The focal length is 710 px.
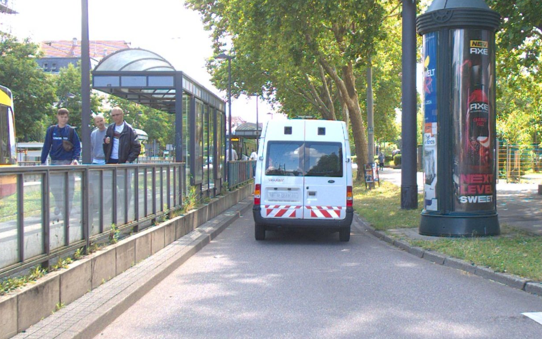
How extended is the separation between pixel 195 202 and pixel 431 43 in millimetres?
5912

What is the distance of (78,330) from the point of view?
6.09m

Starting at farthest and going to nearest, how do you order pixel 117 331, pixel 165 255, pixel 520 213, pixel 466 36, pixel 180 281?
pixel 520 213
pixel 466 36
pixel 165 255
pixel 180 281
pixel 117 331

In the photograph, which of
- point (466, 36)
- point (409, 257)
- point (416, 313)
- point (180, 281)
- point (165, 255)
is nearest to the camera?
point (416, 313)

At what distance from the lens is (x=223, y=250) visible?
1270 cm

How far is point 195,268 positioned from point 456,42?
7010mm

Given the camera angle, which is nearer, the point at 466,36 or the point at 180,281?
the point at 180,281

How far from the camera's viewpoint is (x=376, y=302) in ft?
25.7

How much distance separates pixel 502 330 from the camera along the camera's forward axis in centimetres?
651

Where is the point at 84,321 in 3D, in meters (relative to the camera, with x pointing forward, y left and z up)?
(6.43, 1.64, -1.28)

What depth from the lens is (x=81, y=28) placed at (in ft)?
28.2

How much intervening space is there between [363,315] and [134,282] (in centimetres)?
286

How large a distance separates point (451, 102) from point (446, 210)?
6.70 feet

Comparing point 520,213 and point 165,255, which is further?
point 520,213

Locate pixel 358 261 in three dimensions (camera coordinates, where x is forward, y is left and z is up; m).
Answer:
(11.18, -1.37, -1.38)

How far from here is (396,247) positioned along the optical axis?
1343cm

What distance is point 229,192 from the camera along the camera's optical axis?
22.5m

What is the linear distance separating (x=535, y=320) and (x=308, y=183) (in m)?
6.58

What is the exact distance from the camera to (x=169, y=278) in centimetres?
951

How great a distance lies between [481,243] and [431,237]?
1625 millimetres

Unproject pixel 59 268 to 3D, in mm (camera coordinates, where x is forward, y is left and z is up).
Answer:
(6995, 2020, -907)

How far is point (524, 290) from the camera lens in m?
8.43
